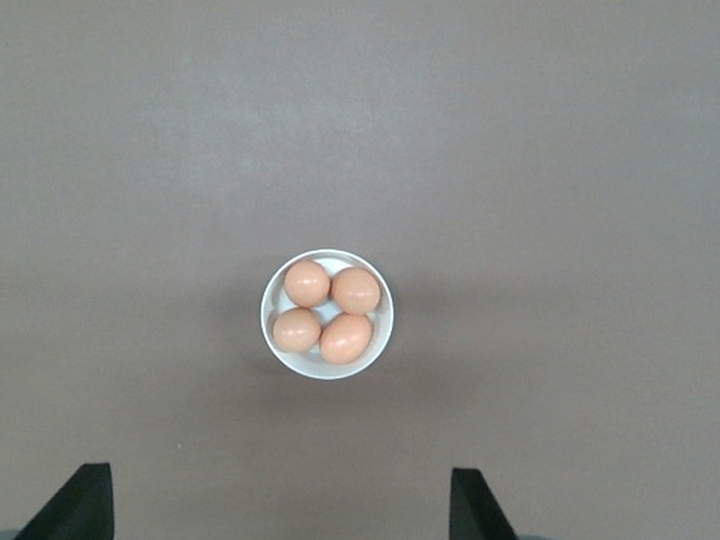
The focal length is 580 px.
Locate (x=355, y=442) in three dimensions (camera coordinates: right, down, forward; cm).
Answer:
(-0.5, 17.7, 58.7)

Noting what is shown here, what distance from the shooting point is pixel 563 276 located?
58.0 cm

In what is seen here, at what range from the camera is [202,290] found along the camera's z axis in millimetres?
556

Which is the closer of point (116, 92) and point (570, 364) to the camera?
point (116, 92)

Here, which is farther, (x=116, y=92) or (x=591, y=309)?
(x=591, y=309)

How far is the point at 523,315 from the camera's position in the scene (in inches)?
22.90

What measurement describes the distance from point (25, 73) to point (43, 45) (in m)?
0.031

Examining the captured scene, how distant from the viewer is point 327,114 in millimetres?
543

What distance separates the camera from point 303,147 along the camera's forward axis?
54.6 centimetres

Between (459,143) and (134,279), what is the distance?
34.1cm

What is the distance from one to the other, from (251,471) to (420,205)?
319mm

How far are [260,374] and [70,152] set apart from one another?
0.283 m

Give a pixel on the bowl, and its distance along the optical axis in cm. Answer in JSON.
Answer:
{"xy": [328, 313], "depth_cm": 54.3}

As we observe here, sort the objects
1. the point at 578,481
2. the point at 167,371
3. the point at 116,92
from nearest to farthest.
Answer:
the point at 116,92 < the point at 167,371 < the point at 578,481

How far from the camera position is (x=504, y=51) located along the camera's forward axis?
0.547 meters

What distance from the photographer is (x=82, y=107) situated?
525 mm

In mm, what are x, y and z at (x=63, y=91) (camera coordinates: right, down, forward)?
(-280, -169, 522)

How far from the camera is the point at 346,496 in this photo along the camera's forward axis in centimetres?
59.4
